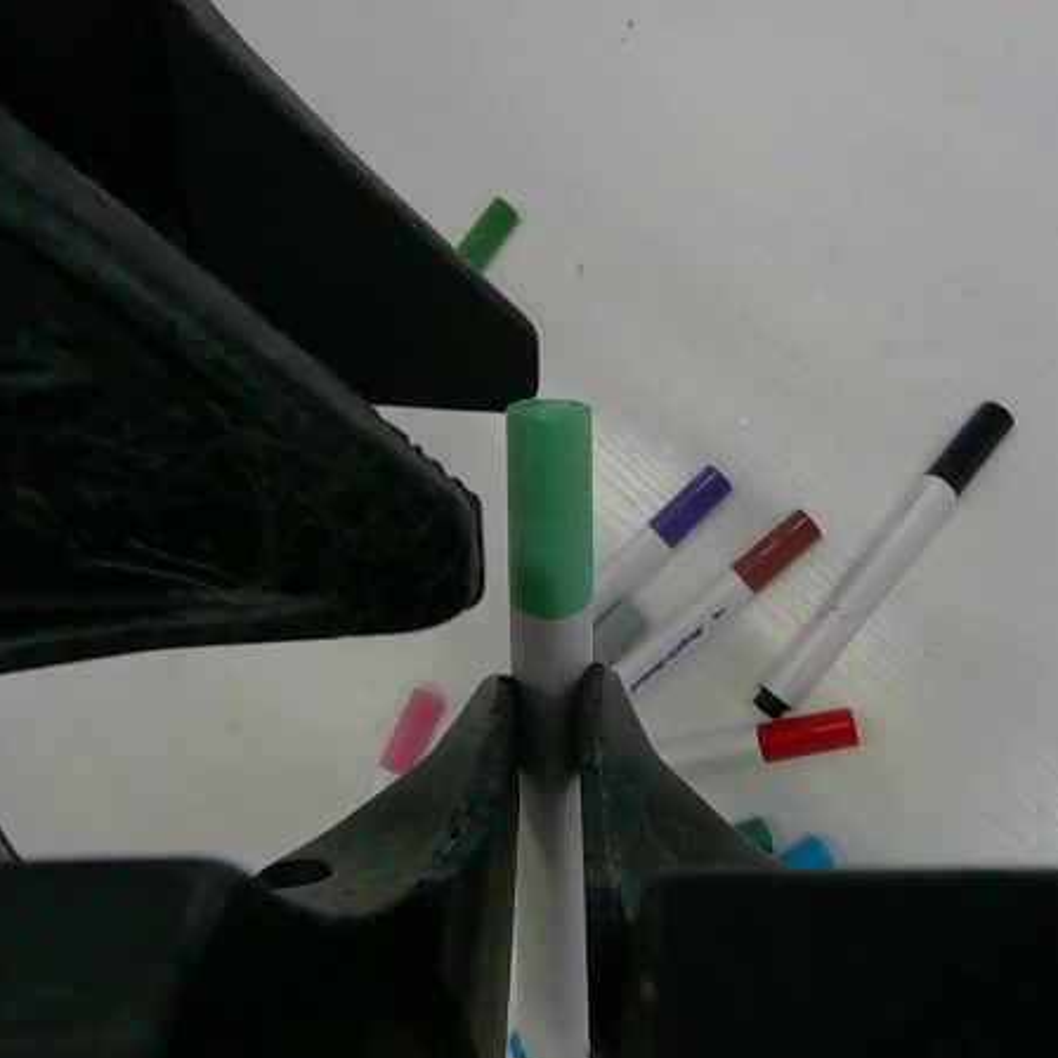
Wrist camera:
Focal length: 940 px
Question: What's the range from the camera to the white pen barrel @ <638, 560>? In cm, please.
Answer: 32.2cm

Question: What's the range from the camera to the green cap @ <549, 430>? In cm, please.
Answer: 12.7cm

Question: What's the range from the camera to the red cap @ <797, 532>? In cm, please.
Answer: 30.5cm

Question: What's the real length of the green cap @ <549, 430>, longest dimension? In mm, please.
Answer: 31mm

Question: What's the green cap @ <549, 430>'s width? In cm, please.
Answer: 1.2cm

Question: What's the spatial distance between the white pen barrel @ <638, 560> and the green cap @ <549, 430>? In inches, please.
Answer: 7.7in

